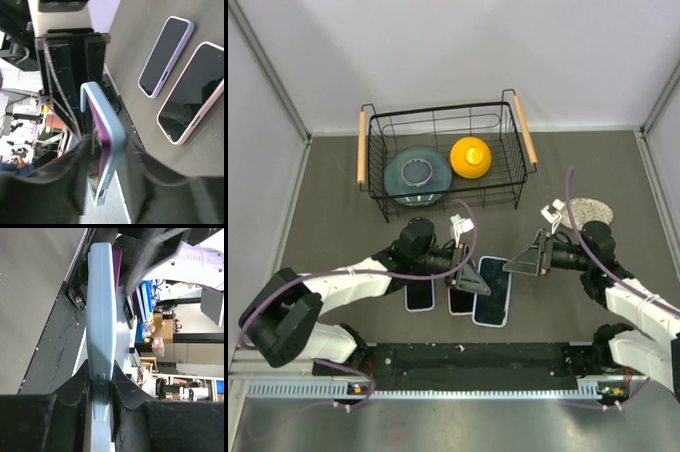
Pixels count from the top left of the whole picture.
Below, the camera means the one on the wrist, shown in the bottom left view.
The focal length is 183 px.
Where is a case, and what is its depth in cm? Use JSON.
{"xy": [100, 312], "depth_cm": 7.1}
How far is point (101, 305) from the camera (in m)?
0.072
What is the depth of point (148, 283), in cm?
77.5
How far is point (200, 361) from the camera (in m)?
4.311
